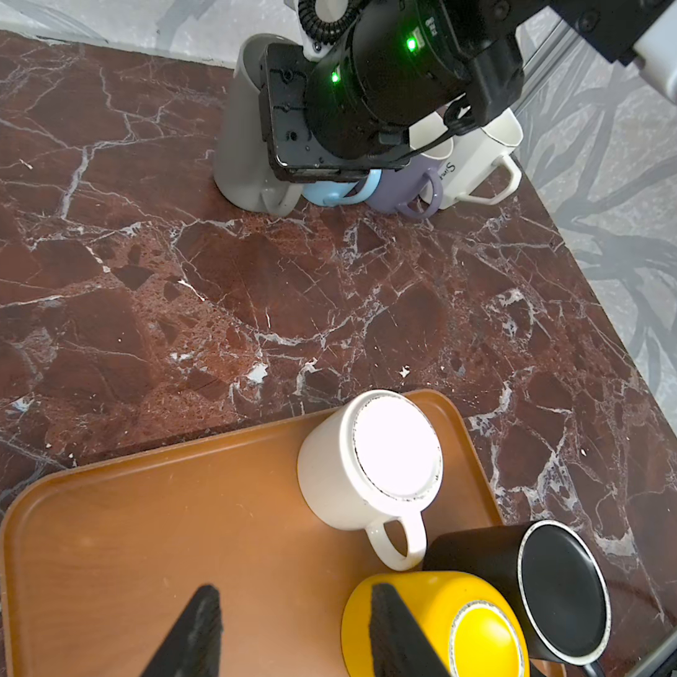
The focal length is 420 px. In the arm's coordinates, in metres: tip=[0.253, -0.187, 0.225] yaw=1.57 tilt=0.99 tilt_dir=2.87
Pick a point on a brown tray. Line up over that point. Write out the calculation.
Brown tray: at (126, 530)
Going straight down, the gripper lands at: (168, 606)
Error right in the picture ≈ -0.032 m
Error up in the picture ≈ 0.042 m
Picture right, in the arm's axes = (cos(yaw), sin(yaw)) = (cos(1.57), sin(1.57)) = (0.001, 1.000)
Picture up, in the arm's axes = (-sin(yaw), cos(yaw)) = (-1.000, 0.001)
Move = error right * picture right + error up * picture up = -0.032 * (0.001, 1.000) + 0.042 * (-1.000, 0.001) = (-0.042, -0.032) m
New position = tip + move = (0.253, -0.187) + (-0.042, -0.032) = (0.211, -0.219) m
Length of the move = sqrt((-0.042)^2 + (-0.032)^2) = 0.053 m
Lined up before the move (within 0.02 m)? 0.053 >= 0.02, so no
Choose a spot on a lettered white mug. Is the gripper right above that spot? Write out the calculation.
Lettered white mug: at (370, 455)
Going straight down, the gripper lands at: (168, 606)
Error right in the picture ≈ 0.109 m
Error up in the picture ≈ 0.081 m
Picture right, in the arm's axes = (cos(yaw), sin(yaw)) = (cos(1.57), sin(1.57)) = (0.001, 1.000)
Picture up, in the arm's axes = (-sin(yaw), cos(yaw)) = (-1.000, 0.001)
Move = error right * picture right + error up * picture up = 0.109 * (0.001, 1.000) + 0.081 * (-1.000, 0.001) = (-0.081, 0.109) m
New position = tip + move = (0.253, -0.187) + (-0.081, 0.109) = (0.172, -0.078) m
Length of the move = sqrt((-0.081)^2 + 0.109^2) = 0.136 m
Lined up (within 0.02 m)? 0.136 >= 0.02, so no
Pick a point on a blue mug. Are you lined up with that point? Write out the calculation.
Blue mug: at (325, 197)
Going straight down, the gripper lands at: (168, 606)
Error right in the picture ≈ 0.117 m
Error up in the picture ≈ 0.366 m
Picture right, in the arm's axes = (cos(yaw), sin(yaw)) = (cos(1.57), sin(1.57)) = (0.001, 1.000)
Picture up, in the arm's axes = (-sin(yaw), cos(yaw)) = (-1.000, 0.001)
Move = error right * picture right + error up * picture up = 0.117 * (0.001, 1.000) + 0.366 * (-1.000, 0.001) = (-0.366, 0.117) m
New position = tip + move = (0.253, -0.187) + (-0.366, 0.117) = (-0.113, -0.070) m
Length of the move = sqrt((-0.366)^2 + 0.117^2) = 0.384 m
Lined up (within 0.02 m)? 0.384 >= 0.02, so no
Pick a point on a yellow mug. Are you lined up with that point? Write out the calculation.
Yellow mug: at (461, 610)
Going straight down, the gripper lands at: (168, 606)
Error right in the picture ≈ 0.150 m
Error up in the picture ≈ -0.004 m
Picture right, in the arm's axes = (cos(yaw), sin(yaw)) = (cos(1.57), sin(1.57)) = (0.001, 1.000)
Picture up, in the arm's axes = (-sin(yaw), cos(yaw)) = (-1.000, 0.001)
Move = error right * picture right + error up * picture up = 0.150 * (0.001, 1.000) + (-0.004) * (-1.000, 0.001) = (0.004, 0.150) m
New position = tip + move = (0.253, -0.187) + (0.004, 0.150) = (0.257, -0.037) m
Length of the move = sqrt(0.004^2 + 0.150^2) = 0.150 m
Lined up (within 0.02 m)? 0.150 >= 0.02, so no
